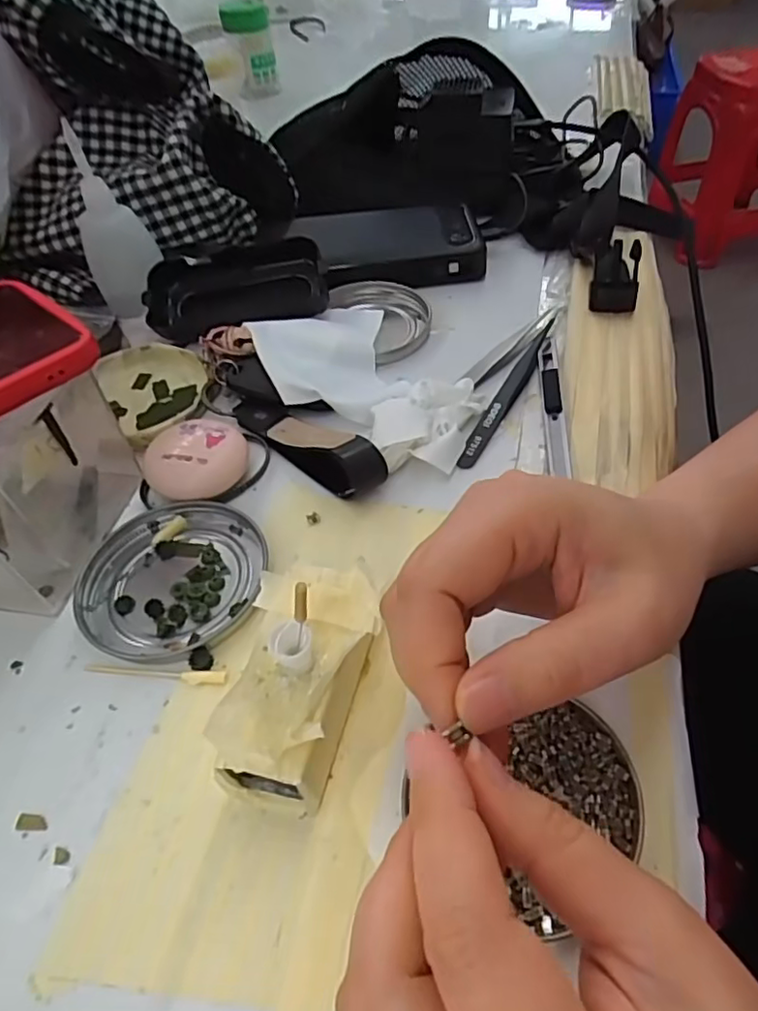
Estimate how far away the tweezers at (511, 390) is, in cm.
35.4
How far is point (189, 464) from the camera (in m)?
0.299
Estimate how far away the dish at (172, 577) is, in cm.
27.6
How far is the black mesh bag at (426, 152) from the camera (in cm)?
50.4
